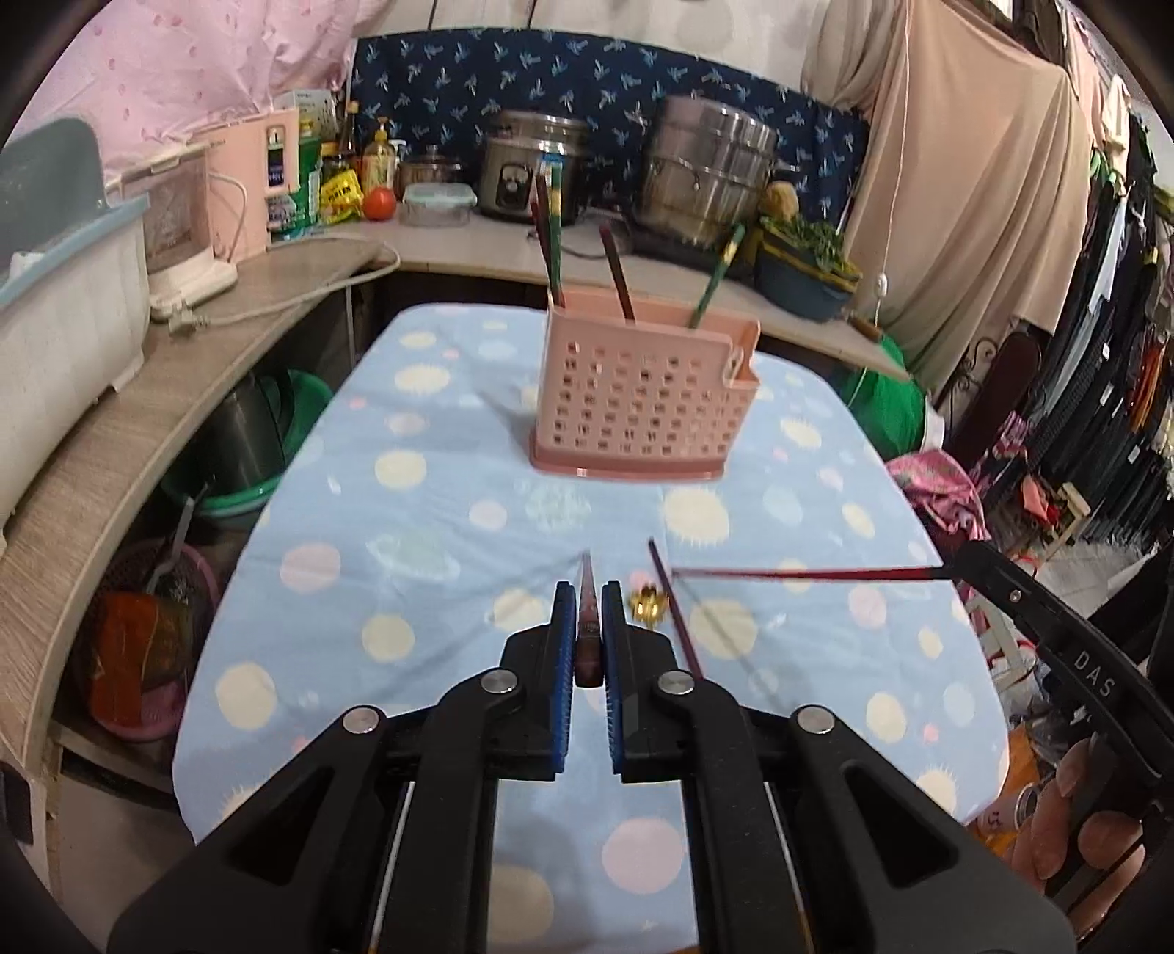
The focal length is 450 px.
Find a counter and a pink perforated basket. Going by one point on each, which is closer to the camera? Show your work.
Counter: at (223, 305), depth ≈ 39.2 cm
Pink perforated basket: at (642, 400), depth ≈ 34.8 cm
Depths: 34.8 < 39.2
Closer: pink perforated basket
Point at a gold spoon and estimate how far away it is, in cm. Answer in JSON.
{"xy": [650, 602], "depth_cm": 30.4}
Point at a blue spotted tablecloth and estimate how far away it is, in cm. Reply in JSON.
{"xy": [439, 557], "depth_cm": 30.8}
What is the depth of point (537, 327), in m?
0.59
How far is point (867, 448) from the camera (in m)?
0.55
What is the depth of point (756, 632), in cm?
30.8
